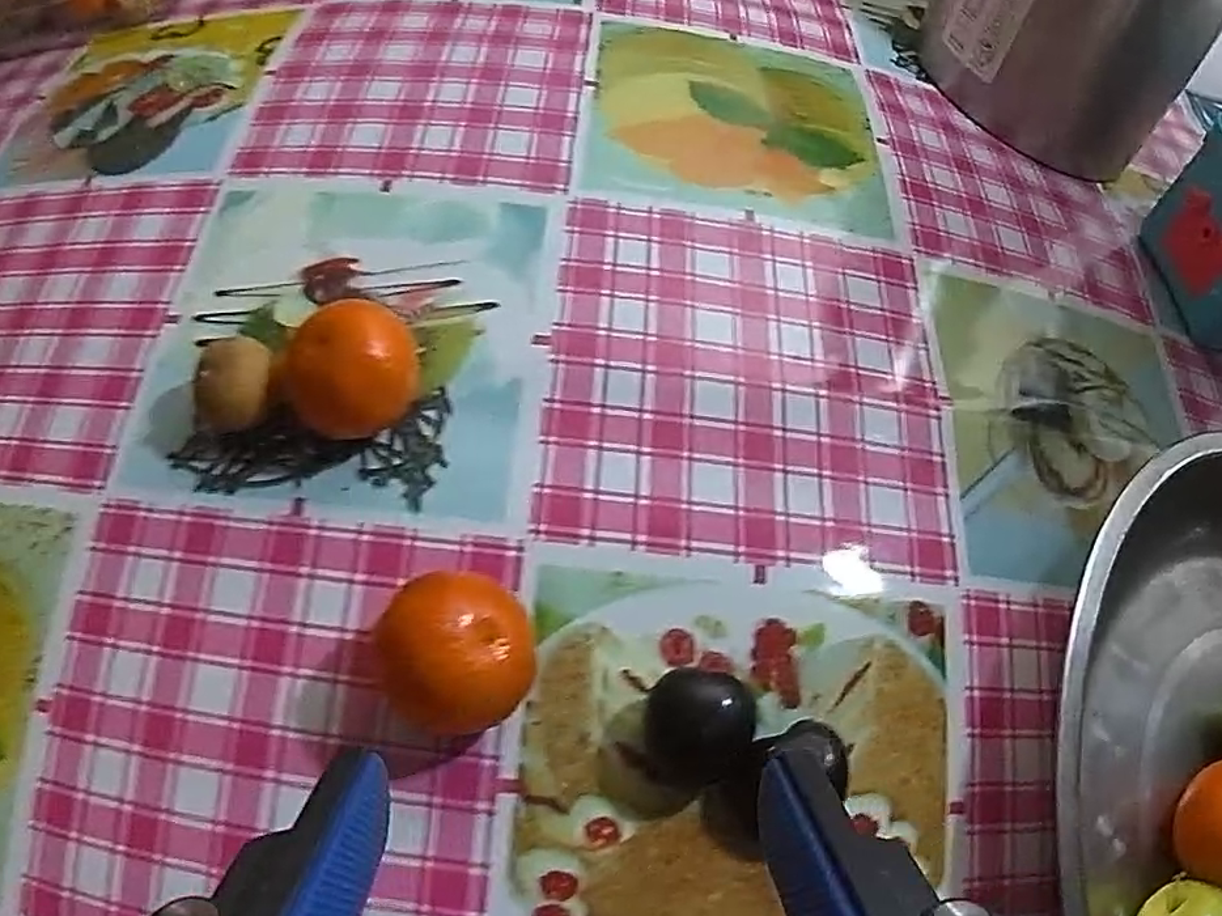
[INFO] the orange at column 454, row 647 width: 34 millimetres
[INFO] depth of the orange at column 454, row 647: 165 millimetres
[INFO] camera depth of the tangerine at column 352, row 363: 189 millimetres
